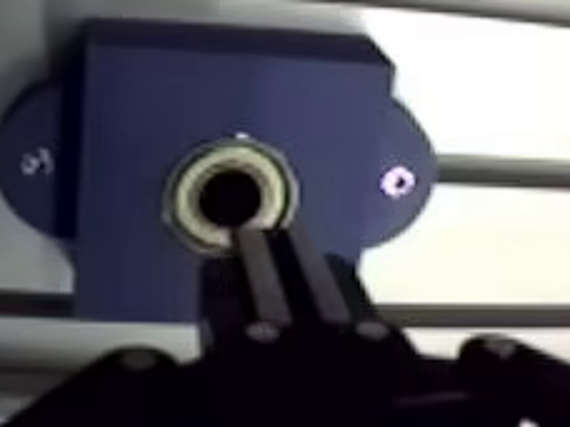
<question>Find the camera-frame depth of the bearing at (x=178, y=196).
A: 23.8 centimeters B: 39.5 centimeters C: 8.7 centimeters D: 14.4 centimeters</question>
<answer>A</answer>
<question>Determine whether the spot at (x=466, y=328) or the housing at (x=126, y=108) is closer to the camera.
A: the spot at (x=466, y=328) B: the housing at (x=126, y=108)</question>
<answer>B</answer>
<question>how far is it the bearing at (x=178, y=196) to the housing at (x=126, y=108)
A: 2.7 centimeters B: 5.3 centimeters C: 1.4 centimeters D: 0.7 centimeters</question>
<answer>A</answer>
